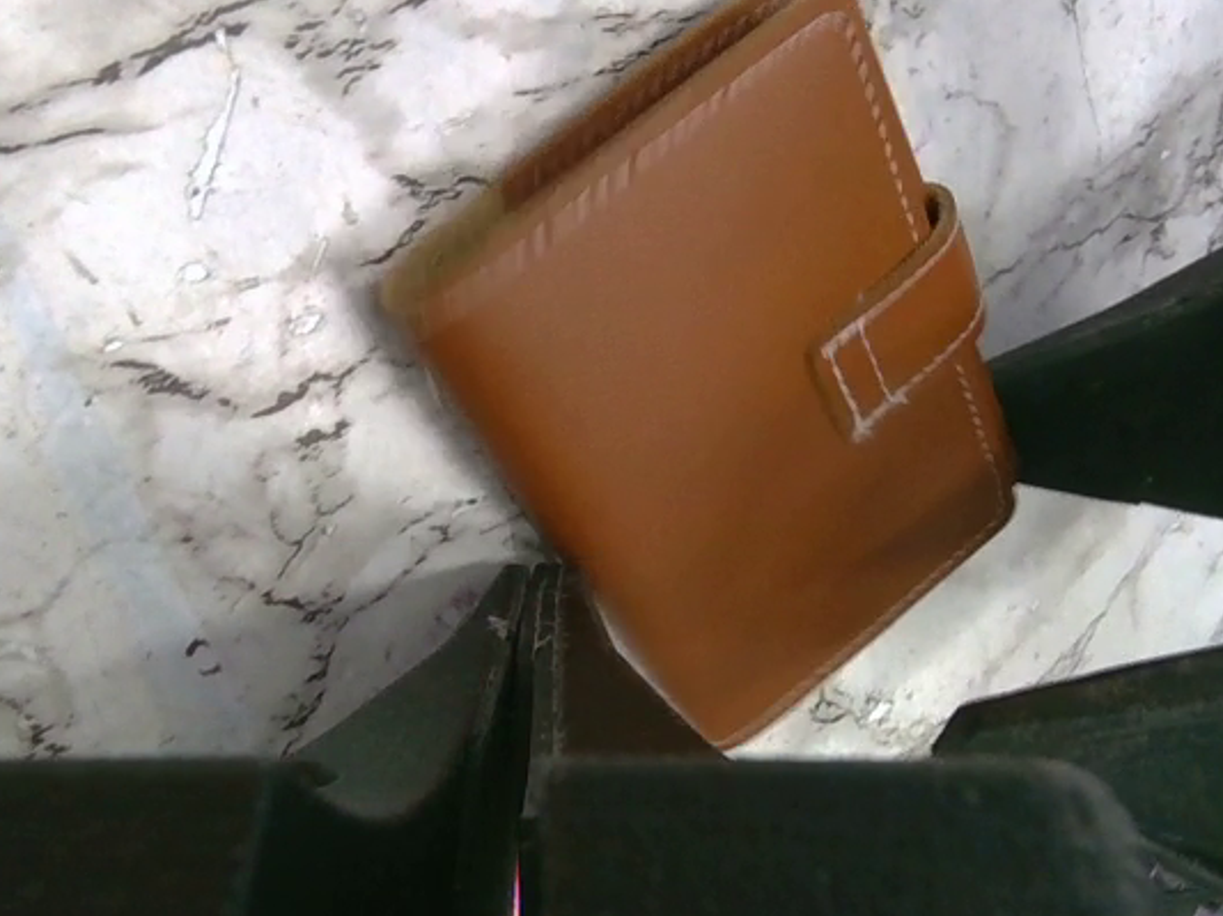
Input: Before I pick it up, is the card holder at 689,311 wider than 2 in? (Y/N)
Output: Y.
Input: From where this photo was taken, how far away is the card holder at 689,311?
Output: Approx. 13 cm.
